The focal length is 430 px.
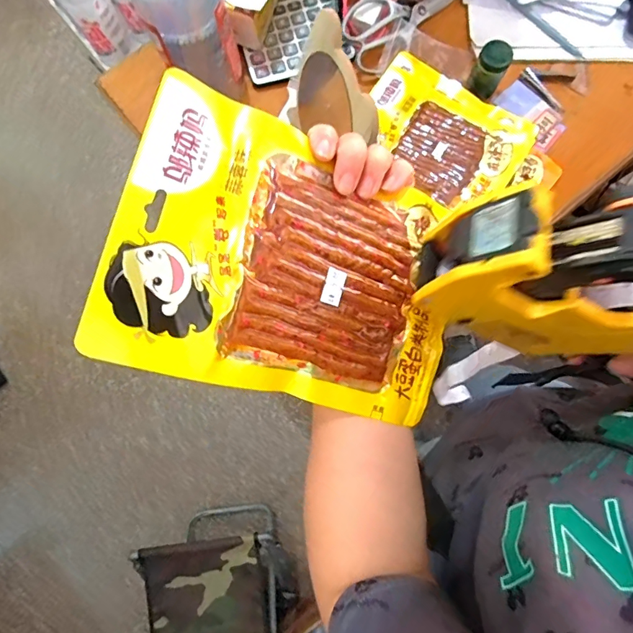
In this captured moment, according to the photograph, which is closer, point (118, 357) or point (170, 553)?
point (118, 357)

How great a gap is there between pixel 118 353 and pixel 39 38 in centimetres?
183.5

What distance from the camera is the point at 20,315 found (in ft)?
4.406

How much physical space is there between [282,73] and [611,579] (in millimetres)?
646

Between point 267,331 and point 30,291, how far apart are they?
1.425m

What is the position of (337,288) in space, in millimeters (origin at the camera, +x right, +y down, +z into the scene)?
(13, -17, 264)

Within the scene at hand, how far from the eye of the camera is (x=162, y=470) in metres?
1.254

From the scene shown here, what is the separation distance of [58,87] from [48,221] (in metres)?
0.485

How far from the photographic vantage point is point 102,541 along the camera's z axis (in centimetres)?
119.3

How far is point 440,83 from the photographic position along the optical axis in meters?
0.590

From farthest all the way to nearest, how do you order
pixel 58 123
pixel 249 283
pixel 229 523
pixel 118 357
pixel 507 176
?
pixel 58 123, pixel 229 523, pixel 507 176, pixel 249 283, pixel 118 357

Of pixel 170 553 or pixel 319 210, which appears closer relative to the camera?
pixel 319 210

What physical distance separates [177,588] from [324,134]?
1.017 metres

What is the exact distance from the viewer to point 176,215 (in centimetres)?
23.3

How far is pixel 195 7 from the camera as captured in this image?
45.8 centimetres

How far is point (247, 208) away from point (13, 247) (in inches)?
57.43

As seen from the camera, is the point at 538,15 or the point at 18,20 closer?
the point at 538,15

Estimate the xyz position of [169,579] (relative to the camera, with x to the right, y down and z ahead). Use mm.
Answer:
(-320, 572, 938)

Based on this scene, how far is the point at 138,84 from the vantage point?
0.635 m

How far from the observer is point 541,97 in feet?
1.963

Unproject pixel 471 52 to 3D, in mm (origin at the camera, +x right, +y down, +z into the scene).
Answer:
(224, -383, 626)

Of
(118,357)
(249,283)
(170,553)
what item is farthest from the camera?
(170,553)

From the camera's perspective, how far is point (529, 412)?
38.4 centimetres
